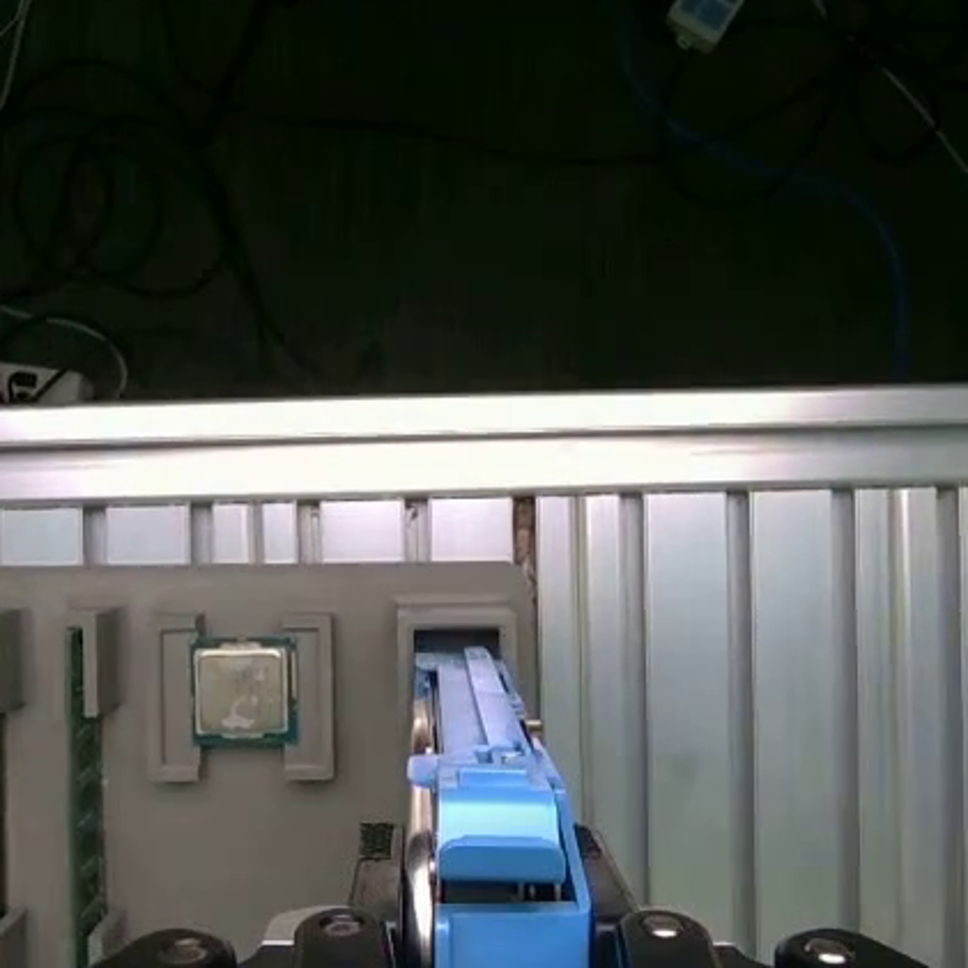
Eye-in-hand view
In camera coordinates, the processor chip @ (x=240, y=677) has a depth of thirty-two centimetres.
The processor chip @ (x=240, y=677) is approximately three centimetres in width.
